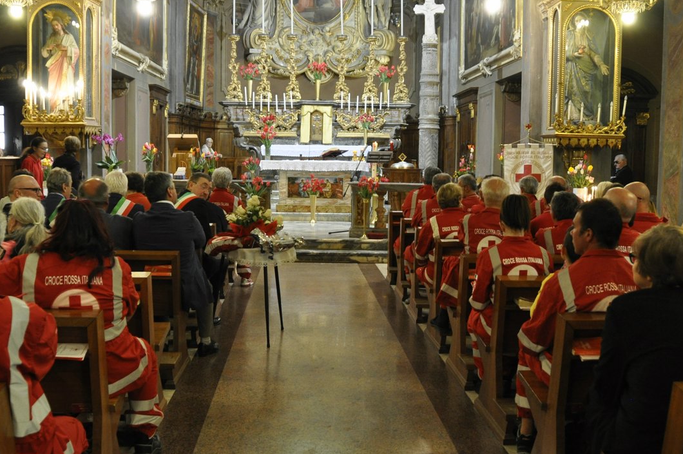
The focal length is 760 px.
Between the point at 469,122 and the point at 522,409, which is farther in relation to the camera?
the point at 469,122

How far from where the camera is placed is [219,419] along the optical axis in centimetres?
428

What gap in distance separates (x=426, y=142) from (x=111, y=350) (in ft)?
42.2

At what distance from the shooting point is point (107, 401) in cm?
315

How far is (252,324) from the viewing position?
22.0 ft

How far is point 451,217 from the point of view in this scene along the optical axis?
20.5 ft

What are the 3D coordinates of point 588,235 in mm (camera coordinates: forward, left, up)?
(3390, -1099, -36)

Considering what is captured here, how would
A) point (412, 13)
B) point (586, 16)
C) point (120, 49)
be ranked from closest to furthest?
1. point (586, 16)
2. point (120, 49)
3. point (412, 13)

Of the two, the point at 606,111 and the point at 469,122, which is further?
the point at 469,122

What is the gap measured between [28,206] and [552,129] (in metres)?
8.66

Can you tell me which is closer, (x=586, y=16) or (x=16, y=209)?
(x=16, y=209)

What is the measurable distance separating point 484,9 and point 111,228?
1138 cm

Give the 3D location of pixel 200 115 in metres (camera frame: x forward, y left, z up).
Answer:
(19.11, 3.59, 2.82)

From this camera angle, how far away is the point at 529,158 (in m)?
11.2

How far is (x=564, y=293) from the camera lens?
10.9 ft

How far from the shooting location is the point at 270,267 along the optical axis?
32.5ft

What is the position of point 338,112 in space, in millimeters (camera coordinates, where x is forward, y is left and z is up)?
(18928, 76, 2858)

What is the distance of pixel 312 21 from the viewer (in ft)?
66.7

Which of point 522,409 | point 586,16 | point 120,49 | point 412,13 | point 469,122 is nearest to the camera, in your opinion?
point 522,409

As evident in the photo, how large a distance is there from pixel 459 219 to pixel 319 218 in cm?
868

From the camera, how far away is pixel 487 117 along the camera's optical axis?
14.6 meters

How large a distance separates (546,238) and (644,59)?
1519 cm

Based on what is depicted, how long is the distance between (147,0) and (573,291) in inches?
414
